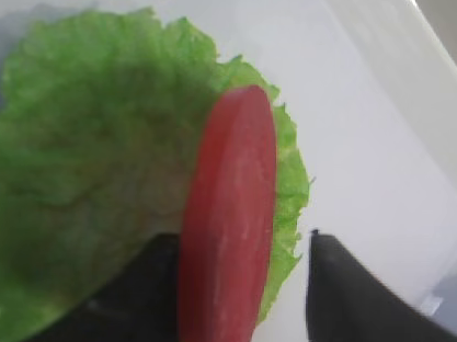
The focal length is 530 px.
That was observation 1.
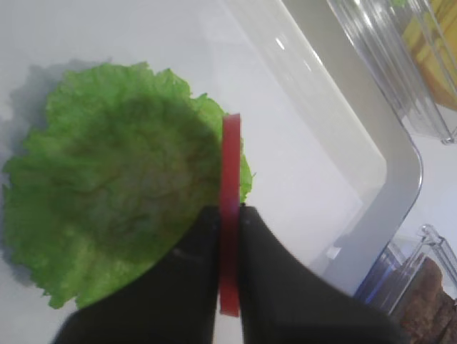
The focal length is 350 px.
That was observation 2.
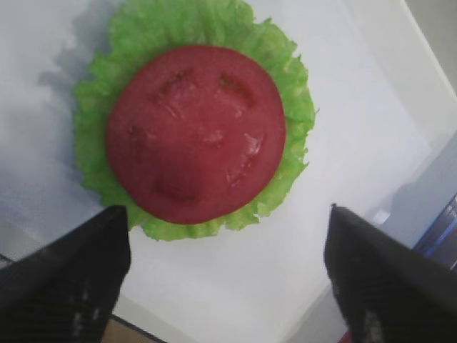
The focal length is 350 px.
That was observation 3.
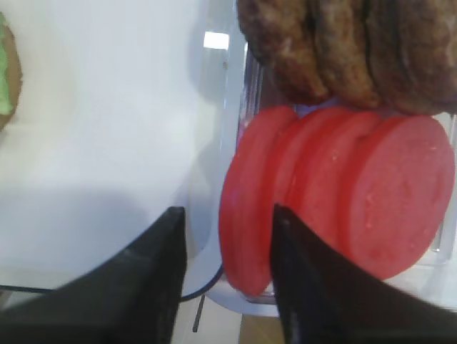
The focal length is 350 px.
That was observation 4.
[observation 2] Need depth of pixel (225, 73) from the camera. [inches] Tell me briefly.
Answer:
The scene depth at pixel (225, 73) is 8.1 inches.
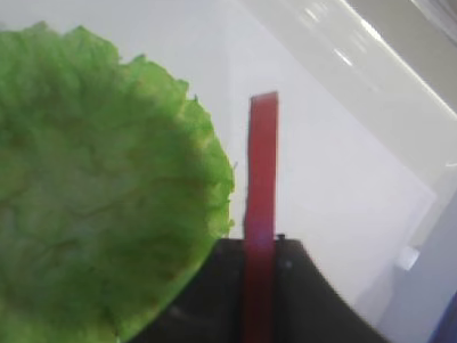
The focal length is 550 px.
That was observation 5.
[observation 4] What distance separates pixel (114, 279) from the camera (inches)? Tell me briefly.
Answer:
The camera is separated from pixel (114, 279) by 2.8 inches.
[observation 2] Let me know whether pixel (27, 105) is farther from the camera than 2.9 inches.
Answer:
yes
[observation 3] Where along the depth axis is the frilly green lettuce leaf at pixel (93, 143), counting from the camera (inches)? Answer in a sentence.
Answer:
The distance between the lens and the frilly green lettuce leaf at pixel (93, 143) is 5.8 inches.
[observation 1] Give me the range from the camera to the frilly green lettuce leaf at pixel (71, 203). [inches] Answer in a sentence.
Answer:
The scene depth at the frilly green lettuce leaf at pixel (71, 203) is 6.4 inches.
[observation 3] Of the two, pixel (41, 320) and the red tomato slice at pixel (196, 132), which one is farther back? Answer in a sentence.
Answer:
Of pixel (41, 320) and the red tomato slice at pixel (196, 132), the camera is farther from the red tomato slice at pixel (196, 132).
